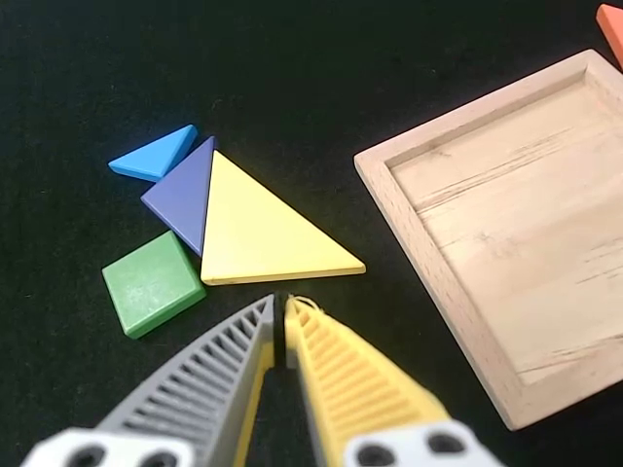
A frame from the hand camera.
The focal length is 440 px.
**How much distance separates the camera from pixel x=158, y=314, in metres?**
approx. 0.173 m

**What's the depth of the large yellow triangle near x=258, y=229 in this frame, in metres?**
approx. 0.181 m

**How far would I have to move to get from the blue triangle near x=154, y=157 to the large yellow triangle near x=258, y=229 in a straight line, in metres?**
approx. 0.070 m

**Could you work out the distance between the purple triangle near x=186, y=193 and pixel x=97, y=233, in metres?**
approx. 0.049 m

